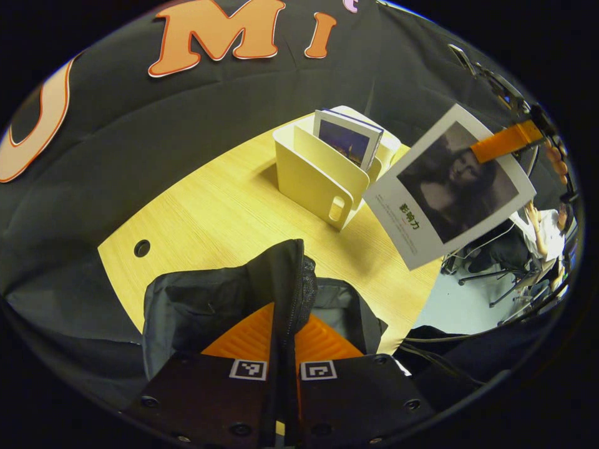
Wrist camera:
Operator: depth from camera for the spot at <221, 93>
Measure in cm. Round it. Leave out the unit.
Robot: 46
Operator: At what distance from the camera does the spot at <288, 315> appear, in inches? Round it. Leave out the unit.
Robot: 4
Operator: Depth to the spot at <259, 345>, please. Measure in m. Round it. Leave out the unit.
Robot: 0.08
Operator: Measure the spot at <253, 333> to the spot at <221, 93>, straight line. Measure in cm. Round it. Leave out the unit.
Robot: 68
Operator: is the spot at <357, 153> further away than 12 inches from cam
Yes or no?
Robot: Yes
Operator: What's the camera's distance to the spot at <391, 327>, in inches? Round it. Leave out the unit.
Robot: 15
